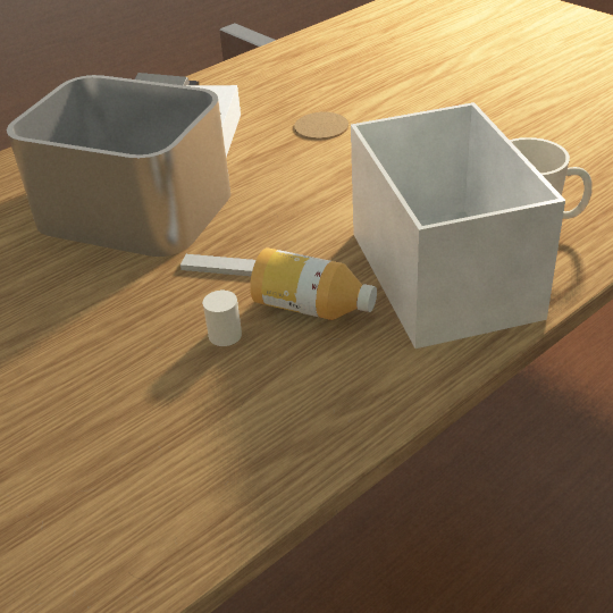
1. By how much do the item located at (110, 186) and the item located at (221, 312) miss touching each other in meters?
0.162
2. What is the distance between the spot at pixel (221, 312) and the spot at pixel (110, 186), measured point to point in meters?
0.249
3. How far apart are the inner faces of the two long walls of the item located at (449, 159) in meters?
0.148
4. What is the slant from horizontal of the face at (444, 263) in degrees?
90
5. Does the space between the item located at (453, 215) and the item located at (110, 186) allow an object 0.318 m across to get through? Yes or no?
No
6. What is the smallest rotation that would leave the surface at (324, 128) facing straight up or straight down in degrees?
0
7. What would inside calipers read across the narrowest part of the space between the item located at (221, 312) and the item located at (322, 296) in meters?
0.028
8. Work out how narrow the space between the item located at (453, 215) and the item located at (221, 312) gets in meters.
0.179
